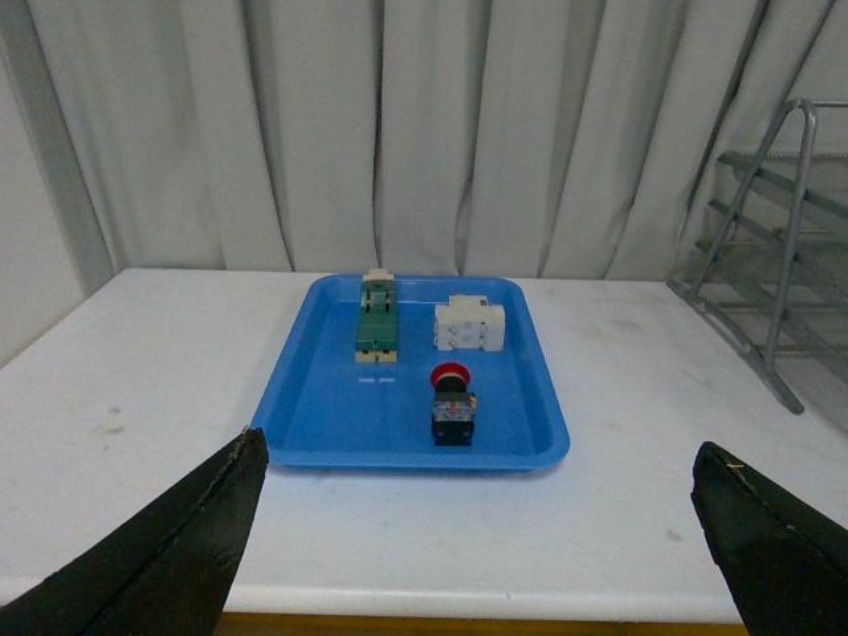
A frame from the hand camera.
Say the rack seen at x=785, y=274 is blown rightward. Does it drift toward the edge or the middle of the image? the edge
To slide the rack seen at x=785, y=274 toward the centre of the photo, which side of it should you push on, left or right? right
